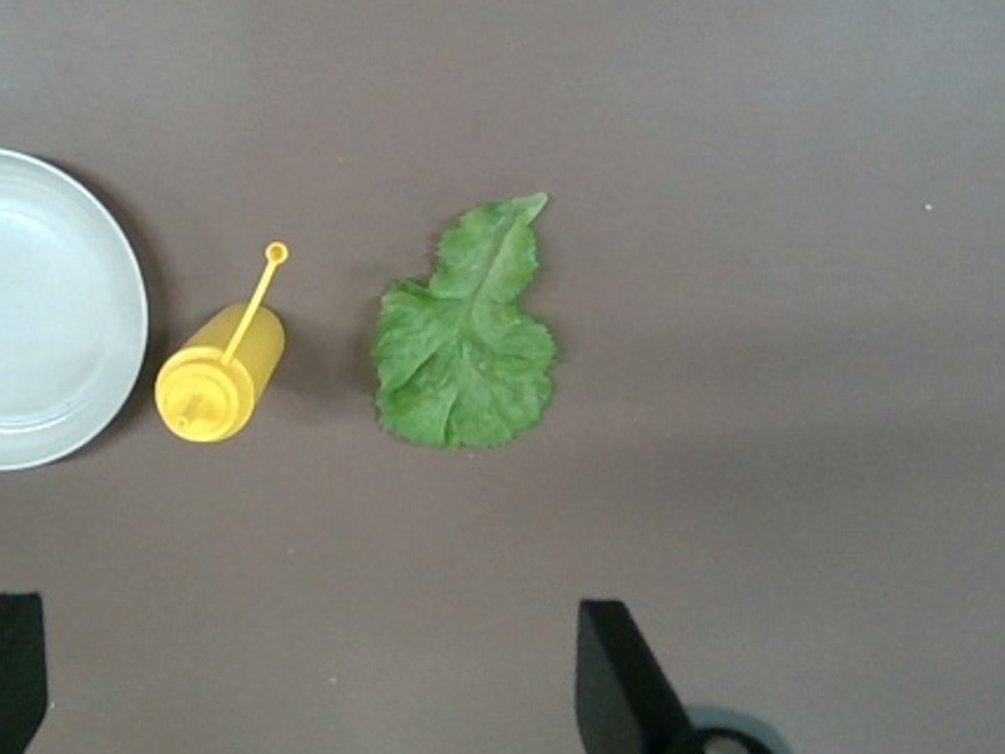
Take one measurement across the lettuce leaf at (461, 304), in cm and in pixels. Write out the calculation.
True size: about 14.1 cm
Endpoints: (456, 224), (470, 447)
Size in the image = sqrt((470 - 456)^2 + (447 - 224)^2) = 223 px
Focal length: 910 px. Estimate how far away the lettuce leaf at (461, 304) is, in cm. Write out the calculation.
Depth = focal length * true size / size in the image = 910 * 14.1 / 223 = 57.5 cm
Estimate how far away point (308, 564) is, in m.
0.59
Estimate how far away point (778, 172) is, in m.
0.55
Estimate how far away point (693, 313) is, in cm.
56.6
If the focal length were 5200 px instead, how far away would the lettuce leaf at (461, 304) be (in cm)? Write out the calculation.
Depth = focal length * true size / size in the image = 5200 * 14.1 / 223 = 328.8 cm
